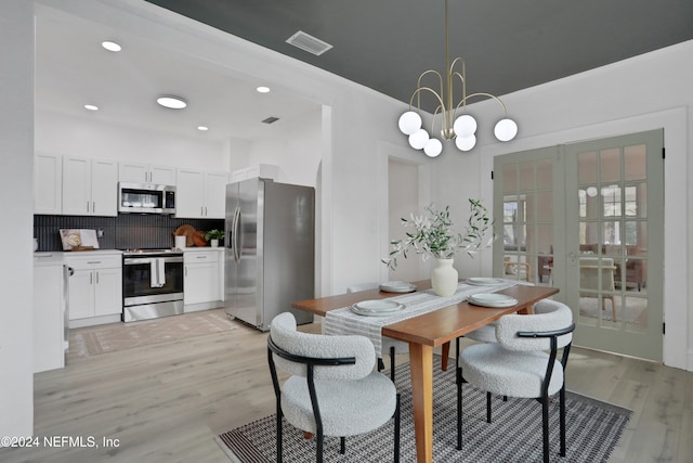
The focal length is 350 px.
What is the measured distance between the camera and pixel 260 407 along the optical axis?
2373 mm

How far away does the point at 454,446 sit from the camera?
6.33 feet

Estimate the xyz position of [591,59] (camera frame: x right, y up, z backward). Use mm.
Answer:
(2196, 1541, -3172)

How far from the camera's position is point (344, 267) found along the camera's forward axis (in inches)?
146

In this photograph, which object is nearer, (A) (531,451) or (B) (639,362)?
(A) (531,451)

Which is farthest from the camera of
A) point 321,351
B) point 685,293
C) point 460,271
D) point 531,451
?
point 460,271

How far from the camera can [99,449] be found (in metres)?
1.91

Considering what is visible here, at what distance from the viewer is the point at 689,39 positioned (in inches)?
112

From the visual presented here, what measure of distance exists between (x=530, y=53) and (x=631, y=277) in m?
2.22

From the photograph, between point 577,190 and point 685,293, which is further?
point 577,190

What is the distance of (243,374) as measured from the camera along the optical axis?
291 cm

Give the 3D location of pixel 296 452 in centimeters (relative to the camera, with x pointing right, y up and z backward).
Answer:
(-27, -117, -188)

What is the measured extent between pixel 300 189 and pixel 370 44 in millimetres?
1992

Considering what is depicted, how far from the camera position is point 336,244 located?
362 cm

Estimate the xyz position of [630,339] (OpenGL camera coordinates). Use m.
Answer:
(2.61, -0.99, -3.25)

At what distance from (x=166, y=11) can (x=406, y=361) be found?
335cm

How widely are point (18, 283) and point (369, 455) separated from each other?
212cm

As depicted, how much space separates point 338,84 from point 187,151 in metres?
3.27

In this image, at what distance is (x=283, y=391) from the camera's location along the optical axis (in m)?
1.58

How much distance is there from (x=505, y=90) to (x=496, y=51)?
3.08 feet

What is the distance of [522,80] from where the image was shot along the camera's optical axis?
3.63m

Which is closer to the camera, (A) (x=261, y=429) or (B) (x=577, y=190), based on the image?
(A) (x=261, y=429)

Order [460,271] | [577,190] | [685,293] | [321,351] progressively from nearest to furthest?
1. [321,351]
2. [685,293]
3. [577,190]
4. [460,271]
